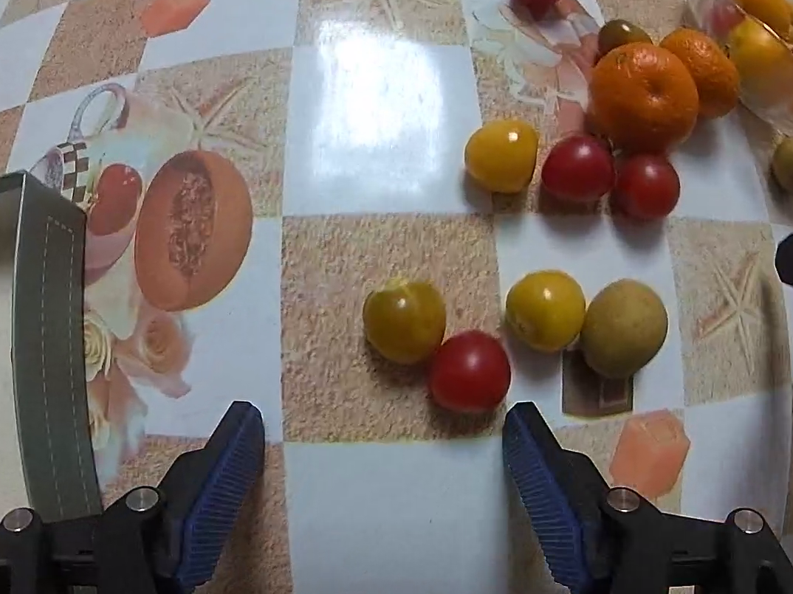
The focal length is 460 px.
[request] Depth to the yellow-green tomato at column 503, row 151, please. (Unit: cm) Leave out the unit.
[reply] 11.9
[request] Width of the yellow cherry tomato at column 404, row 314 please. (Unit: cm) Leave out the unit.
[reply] 2.0
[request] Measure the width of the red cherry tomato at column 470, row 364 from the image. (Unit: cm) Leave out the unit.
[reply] 2.0
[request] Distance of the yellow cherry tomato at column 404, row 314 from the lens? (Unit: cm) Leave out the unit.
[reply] 11.0
